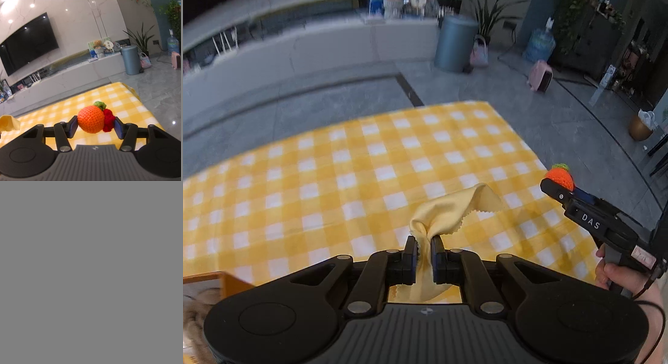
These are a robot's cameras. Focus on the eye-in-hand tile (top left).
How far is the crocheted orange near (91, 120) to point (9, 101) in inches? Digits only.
83.5
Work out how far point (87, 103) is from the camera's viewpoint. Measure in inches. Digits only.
13.1
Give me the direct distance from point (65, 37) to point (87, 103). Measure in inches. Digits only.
57.2
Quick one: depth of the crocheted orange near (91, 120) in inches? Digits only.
4.2
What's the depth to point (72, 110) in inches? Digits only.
13.0
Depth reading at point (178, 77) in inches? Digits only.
33.6
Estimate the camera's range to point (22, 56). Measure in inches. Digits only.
54.7
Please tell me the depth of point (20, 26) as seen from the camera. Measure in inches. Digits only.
48.3
